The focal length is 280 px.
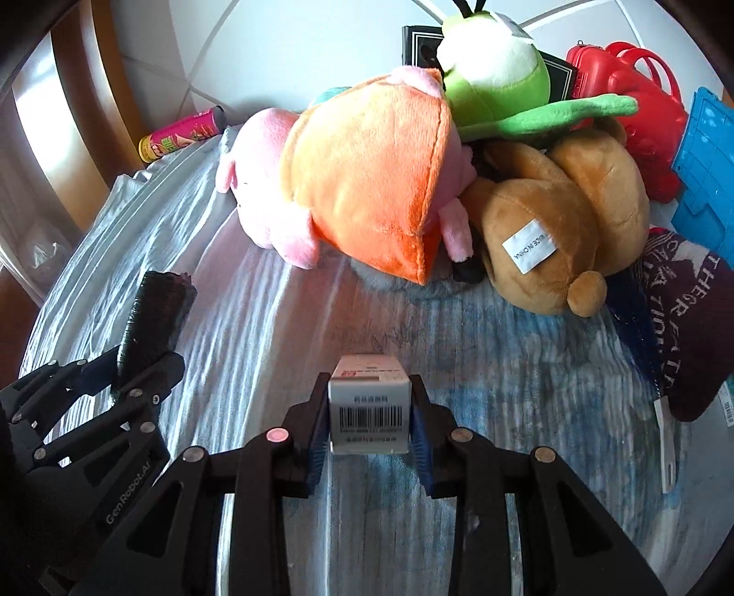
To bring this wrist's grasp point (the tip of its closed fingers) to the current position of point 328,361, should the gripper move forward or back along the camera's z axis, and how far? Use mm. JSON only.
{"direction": "forward", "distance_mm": 54}

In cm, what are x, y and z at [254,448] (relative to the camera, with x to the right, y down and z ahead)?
(-3.2, 3.9, 6.9)

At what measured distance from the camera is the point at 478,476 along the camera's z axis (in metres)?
0.058

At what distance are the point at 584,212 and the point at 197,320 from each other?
29.3 centimetres

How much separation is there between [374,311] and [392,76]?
6.19 inches

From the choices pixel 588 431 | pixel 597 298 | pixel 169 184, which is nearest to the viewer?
pixel 597 298

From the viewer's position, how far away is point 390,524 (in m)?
0.128

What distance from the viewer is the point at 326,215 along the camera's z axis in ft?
0.493

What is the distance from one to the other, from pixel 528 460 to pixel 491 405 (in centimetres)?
10.4

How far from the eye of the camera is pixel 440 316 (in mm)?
199

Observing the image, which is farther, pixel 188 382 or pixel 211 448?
pixel 188 382

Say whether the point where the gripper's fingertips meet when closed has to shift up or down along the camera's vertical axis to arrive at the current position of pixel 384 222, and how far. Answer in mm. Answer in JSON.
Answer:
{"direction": "up", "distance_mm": 81}

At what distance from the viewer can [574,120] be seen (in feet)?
0.323

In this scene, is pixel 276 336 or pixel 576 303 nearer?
pixel 576 303

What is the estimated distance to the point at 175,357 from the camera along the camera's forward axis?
13.4 cm

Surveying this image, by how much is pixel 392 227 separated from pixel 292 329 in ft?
0.333

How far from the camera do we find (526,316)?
19.5 cm

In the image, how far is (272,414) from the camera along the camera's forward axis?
0.542 feet

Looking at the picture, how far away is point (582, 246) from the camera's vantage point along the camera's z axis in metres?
0.122

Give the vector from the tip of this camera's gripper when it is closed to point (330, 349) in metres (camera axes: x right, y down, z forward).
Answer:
(-0.026, -0.010, 0.059)

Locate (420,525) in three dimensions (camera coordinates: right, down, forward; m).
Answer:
(0.031, 0.125, 0.126)

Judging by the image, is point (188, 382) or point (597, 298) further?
point (188, 382)

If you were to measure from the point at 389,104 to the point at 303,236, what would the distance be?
9.5 centimetres

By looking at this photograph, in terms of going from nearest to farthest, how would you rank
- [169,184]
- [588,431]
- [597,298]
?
[597,298] < [588,431] < [169,184]

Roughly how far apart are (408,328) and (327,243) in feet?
0.263

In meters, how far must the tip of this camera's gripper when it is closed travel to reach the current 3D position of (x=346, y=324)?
0.076

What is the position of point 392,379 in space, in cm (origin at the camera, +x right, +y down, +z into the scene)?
(0.9, 2.5, 9.9)
